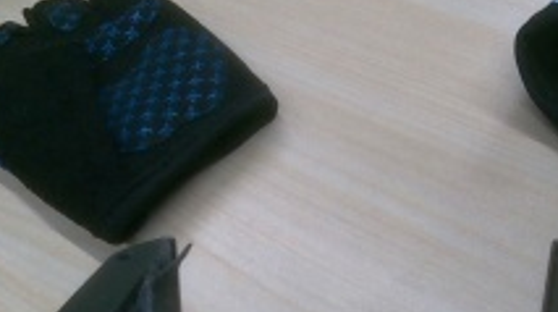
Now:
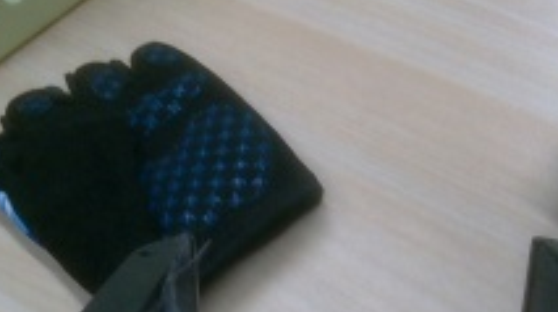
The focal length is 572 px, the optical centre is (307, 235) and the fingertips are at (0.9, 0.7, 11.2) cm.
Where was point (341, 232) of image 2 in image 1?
[296, 141]
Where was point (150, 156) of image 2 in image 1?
[108, 78]
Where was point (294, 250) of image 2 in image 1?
[251, 160]
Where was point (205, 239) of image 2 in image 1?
[162, 151]
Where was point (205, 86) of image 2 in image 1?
[160, 11]
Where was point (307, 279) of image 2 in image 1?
[264, 185]
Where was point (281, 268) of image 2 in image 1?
[239, 177]
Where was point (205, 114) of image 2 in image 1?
[161, 37]
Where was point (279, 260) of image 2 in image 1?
[236, 170]
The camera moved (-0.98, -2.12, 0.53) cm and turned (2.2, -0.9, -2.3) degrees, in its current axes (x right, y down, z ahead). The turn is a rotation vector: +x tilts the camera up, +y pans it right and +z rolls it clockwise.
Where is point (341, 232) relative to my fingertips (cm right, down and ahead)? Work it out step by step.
Same point in image 1: (296, 141)
Lens distortion: small
Without the rotation = (296, 141) rotated by (-2.2, 0.9, 2.3) degrees = (308, 163)
Disparity in y = 163 - 232 = -69 px
Pixels from centre = 163 - 235 = -72 px
Depth = (focal length * move down - pixels from centre * move ahead) / disparity = (572 * (-2.12) - (-72) * 0.53) / (-69) = (-1212.64 - (-38.16)) / (-69) = -1174.48 / (-69) = 17.0 cm
Right of the camera = (x - centre x) * depth / focal length = (341 - 307) * 17.0 / 572 = 1.0 cm
Down from the camera = (y - centre y) * depth / focal length = (232 - 235) * 17.0 / 572 = -0.1 cm
Offset = (right, down, depth) - fingertips = (1.0, -0.1, 17.0) - (0.9, 0.7, 11.2) = (0.1, -0.8, 5.8) cm
Between the fingers? no
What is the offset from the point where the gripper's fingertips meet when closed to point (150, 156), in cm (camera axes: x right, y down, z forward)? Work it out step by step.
Same point in image 1: (108, 78)
Lens distortion: small
Without the rotation = (108, 78) rotated by (-2.2, 0.9, 2.3) degrees = (126, 95)
Disparity in y = 95 - 156 = -61 px
Pixels from centre = 95 - 235 = -140 px
Depth = (focal length * move down - pixels from centre * move ahead) / disparity = (572 * (-2.12) - (-140) * 0.53) / (-61) = (-1212.64 - (-74.2)) / (-61) = -1138.44 / (-61) = 18.7 cm
Right of the camera = (x - centre x) * depth / focal length = (150 - 307) * 18.7 / 572 = -5.1 cm
Down from the camera = (y - centre y) * depth / focal length = (156 - 235) * 18.7 / 572 = -2.6 cm
Offset = (right, down, depth) - fingertips = (-5.1, -2.6, 18.7) - (0.9, 0.7, 11.2) = (-6.0, -3.3, 7.5) cm
Between the fingers? no
